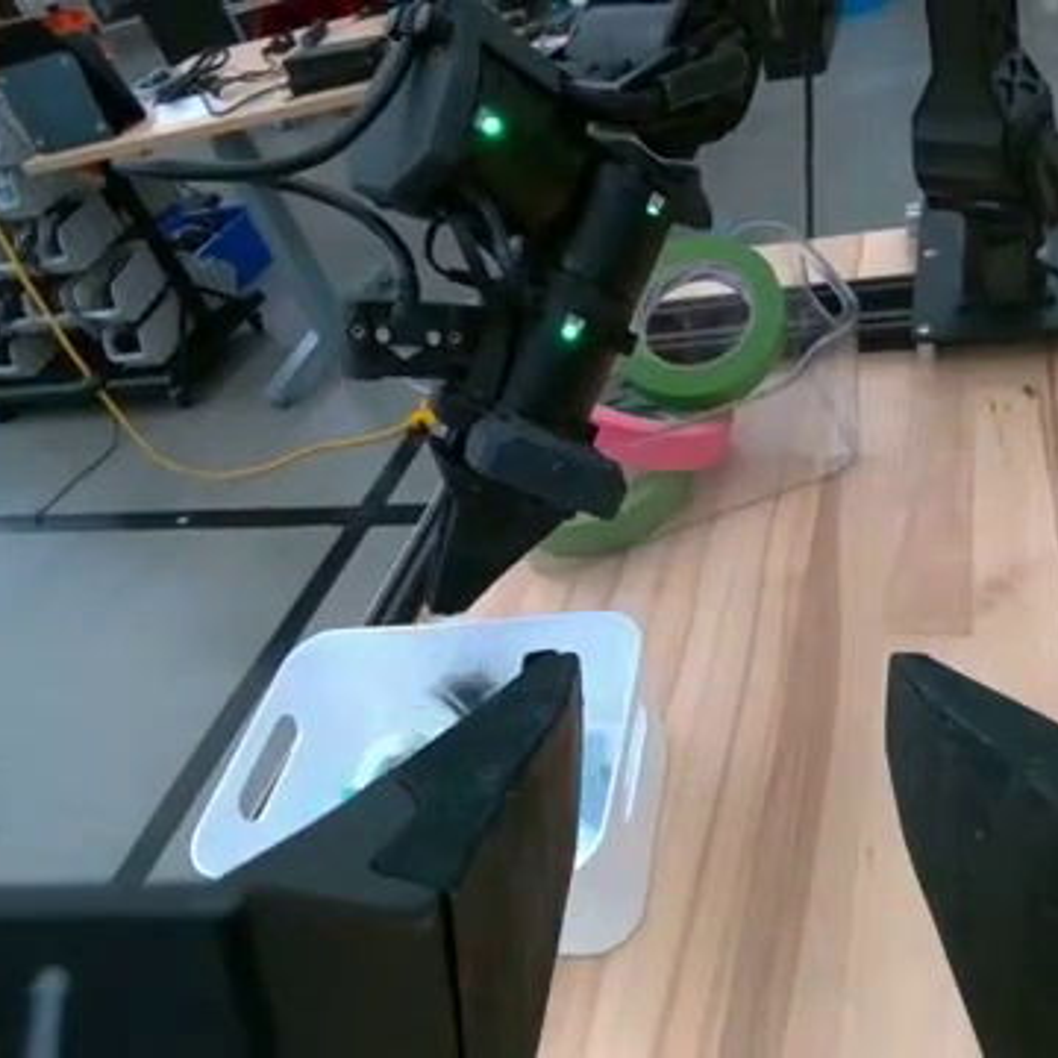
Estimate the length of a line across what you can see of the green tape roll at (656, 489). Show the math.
Real size ≈ 9.6 cm
Edges: (568, 555), (693, 473)
Size in the image = √((693 − 568)² + (555 − 473)²) = 149 px
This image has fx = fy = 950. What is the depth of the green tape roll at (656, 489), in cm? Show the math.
Distance from the camera = focal length × real size / size in the image = 950 × 9.6 / 149 = 61.2 cm
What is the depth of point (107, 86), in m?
2.23
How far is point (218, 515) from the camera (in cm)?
239.8
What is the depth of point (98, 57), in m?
2.21
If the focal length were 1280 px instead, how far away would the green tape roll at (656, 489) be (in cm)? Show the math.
Distance from the camera = focal length × real size / size in the image = 1280 × 9.6 / 149 = 82.5 cm
